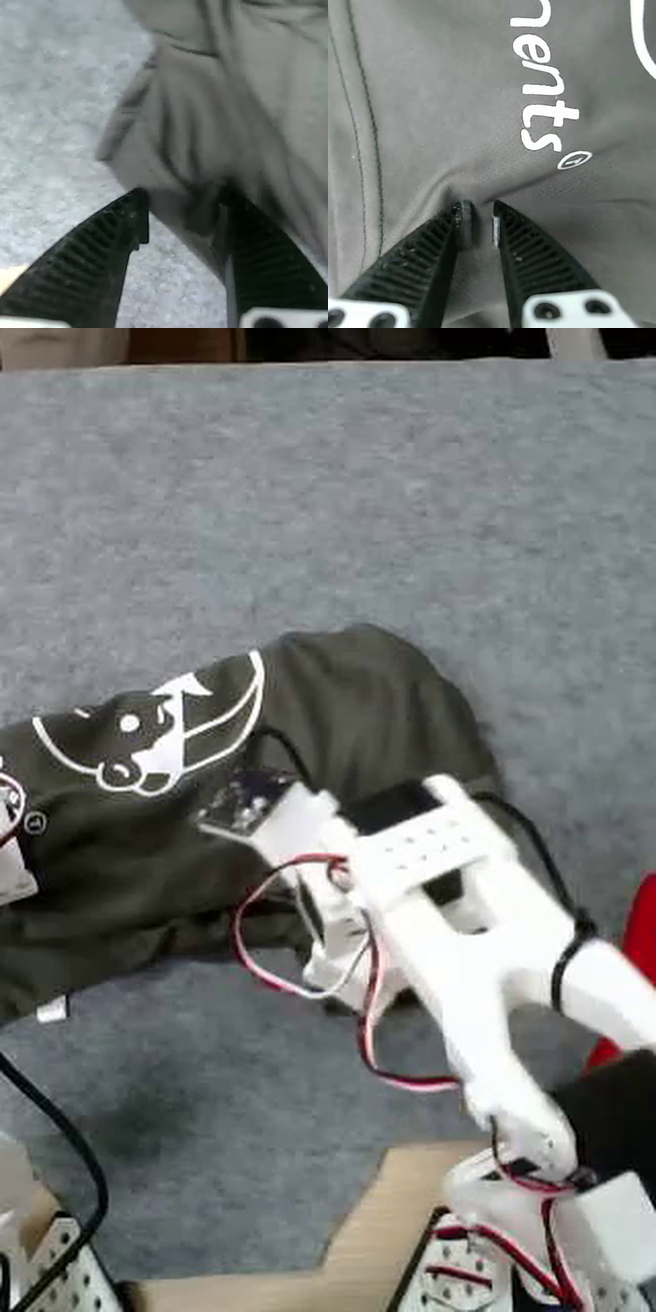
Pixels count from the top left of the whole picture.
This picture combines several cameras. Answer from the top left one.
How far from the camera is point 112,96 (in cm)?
11.3

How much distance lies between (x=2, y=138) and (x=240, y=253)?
0.271ft

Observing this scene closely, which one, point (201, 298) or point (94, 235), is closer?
point (94, 235)

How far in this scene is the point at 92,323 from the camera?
0.274ft

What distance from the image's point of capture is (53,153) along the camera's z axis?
12.7cm

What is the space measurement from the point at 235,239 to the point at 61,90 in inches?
2.59

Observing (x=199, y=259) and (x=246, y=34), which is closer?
(x=246, y=34)

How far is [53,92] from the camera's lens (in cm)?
11.5

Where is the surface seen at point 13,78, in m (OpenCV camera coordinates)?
(-0.044, -0.025, 0.113)

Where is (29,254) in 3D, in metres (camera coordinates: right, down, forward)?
(-0.054, 0.036, 0.158)

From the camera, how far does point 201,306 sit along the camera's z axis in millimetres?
165

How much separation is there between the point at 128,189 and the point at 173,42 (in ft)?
0.169

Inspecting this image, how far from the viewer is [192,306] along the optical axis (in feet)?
0.544

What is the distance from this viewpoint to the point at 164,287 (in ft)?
0.527

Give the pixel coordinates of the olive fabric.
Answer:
(305, 80)

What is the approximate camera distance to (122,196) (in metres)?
0.125

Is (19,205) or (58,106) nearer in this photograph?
(58,106)
